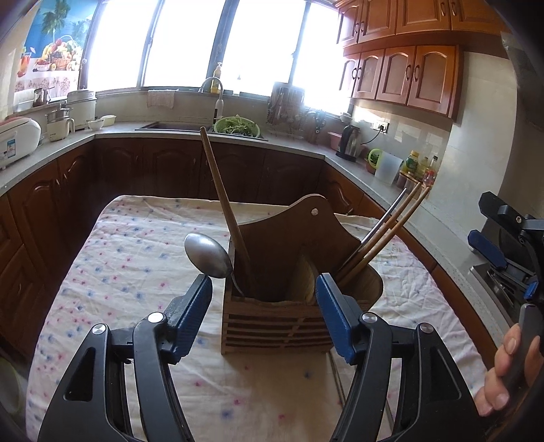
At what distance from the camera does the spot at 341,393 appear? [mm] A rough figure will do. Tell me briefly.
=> About 180 millimeters.
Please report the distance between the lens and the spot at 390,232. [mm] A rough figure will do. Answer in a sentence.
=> It's 180 millimeters away.
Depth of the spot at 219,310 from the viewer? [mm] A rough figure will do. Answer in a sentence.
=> I'd say 266 millimeters.
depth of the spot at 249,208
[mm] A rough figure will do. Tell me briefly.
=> Approximately 475 millimeters.
